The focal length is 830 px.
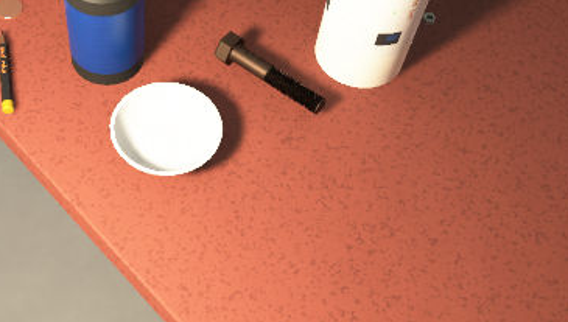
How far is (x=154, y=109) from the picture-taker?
2.208 ft

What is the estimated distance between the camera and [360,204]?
66.0 cm

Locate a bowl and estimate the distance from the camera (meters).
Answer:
(165, 128), 0.668 meters

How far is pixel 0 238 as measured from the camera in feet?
4.657

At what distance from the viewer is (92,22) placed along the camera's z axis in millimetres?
622

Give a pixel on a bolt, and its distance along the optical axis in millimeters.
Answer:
(266, 72), 693 millimeters

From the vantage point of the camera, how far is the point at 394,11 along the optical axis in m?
0.642
